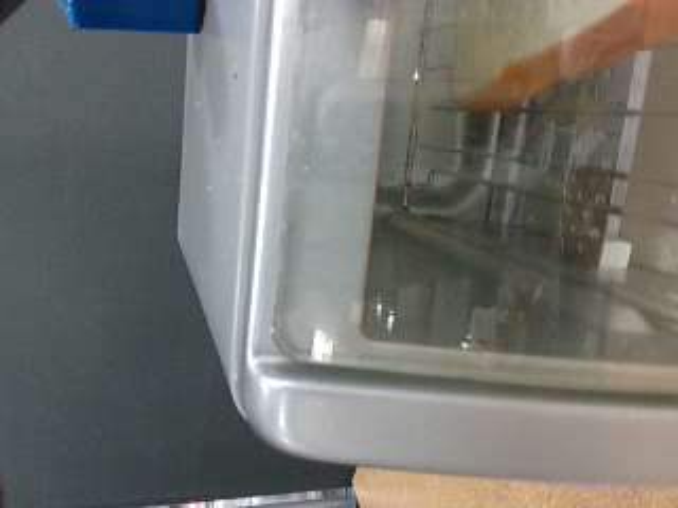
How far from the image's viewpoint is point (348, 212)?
0.130 meters

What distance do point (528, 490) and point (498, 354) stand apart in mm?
350

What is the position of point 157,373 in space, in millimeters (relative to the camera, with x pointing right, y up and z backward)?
(-179, -113, -607)

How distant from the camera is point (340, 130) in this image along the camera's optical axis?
126mm

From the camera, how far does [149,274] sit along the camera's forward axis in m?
0.557

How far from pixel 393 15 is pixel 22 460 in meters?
0.625

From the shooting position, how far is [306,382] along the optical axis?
0.431ft

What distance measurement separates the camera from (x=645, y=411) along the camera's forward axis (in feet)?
0.457

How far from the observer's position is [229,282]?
154 millimetres

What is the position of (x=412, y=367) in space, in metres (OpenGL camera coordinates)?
(0.013, -0.024, -0.136)

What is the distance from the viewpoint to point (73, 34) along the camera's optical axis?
45.8 centimetres

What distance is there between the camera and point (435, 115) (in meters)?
0.335

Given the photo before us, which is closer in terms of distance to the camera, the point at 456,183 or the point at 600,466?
the point at 600,466

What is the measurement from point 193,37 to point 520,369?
6.90 inches

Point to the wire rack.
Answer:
(530, 149)

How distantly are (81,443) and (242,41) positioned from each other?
57.5 centimetres

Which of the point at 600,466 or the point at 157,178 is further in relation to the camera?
the point at 157,178

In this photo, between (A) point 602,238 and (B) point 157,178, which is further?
(B) point 157,178
